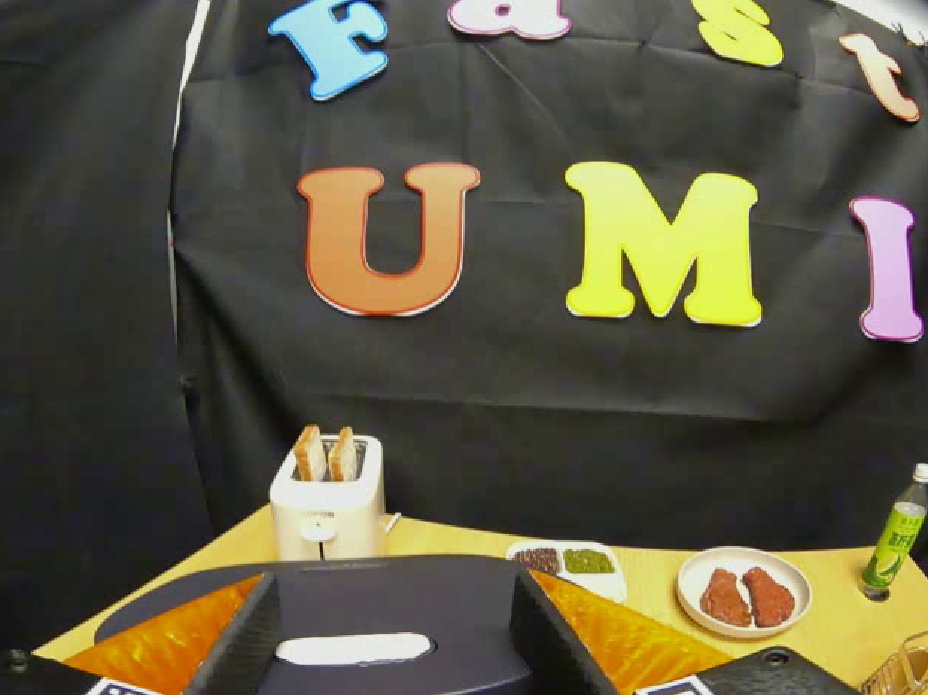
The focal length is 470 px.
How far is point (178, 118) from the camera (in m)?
0.764
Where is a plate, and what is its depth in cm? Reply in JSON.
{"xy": [745, 593], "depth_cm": 41.7}
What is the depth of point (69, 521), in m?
0.672
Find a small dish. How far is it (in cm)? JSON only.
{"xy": [568, 563], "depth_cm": 54.3}
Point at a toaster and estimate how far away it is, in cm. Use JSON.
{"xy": [328, 500], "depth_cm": 45.7}
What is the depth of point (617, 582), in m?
0.490
